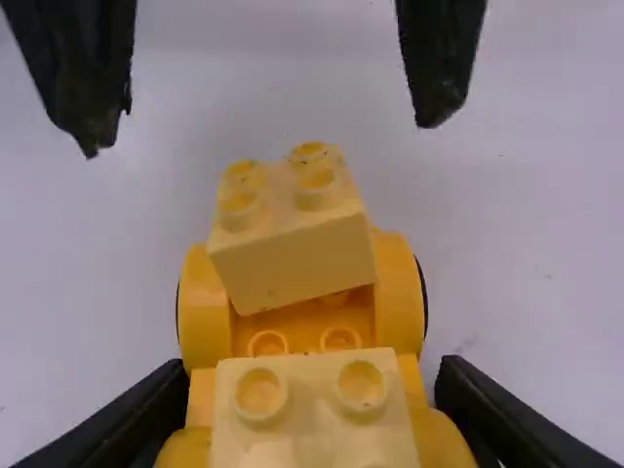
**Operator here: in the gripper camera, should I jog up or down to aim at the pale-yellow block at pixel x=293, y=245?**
up

